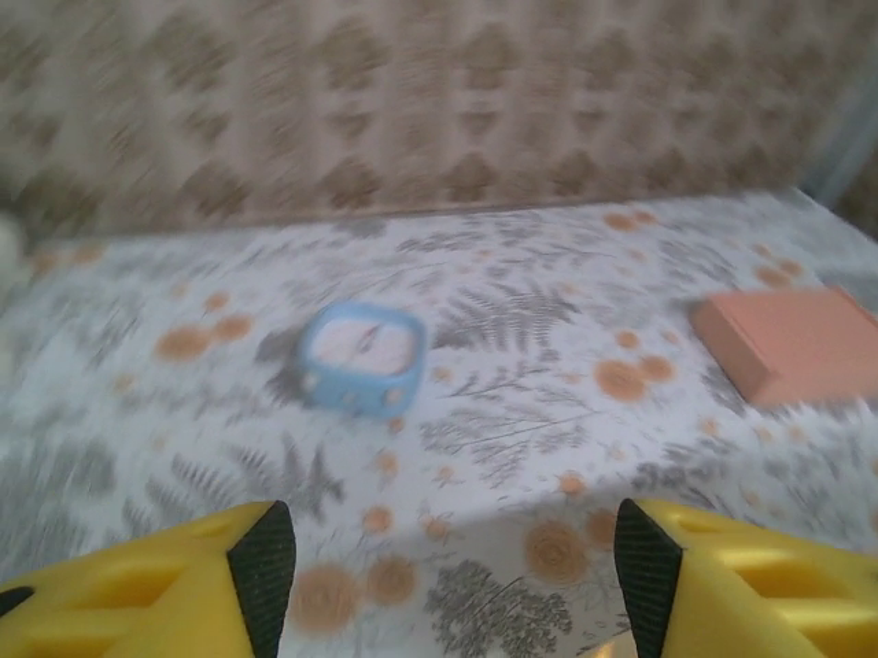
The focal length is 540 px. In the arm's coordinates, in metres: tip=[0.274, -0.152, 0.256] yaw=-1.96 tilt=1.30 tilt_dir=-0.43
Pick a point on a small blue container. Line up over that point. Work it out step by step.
Small blue container: at (339, 380)
Going straight down, the gripper lands: below the picture
Error right in the picture ~ -0.052 m
Error up in the picture ~ 0.203 m
Picture right, in the arm's axes = (cos(yaw), sin(yaw)) = (cos(-1.96), sin(-1.96)) = (-0.379, -0.925)
Picture up, in the arm's axes = (-sin(yaw), cos(yaw)) = (0.925, -0.379)
Move = error right * picture right + error up * picture up = -0.052 * (-0.379, -0.925) + 0.203 * (0.925, -0.379) = (0.207, -0.029) m
New position = tip + move = (0.274, -0.152) + (0.207, -0.029) = (0.481, -0.181) m
Length of the move = sqrt(0.207**2 + (-0.029)**2) = 0.209 m
Lined up to begin with (within 0.02 m)? 0.209 >= 0.02, so no
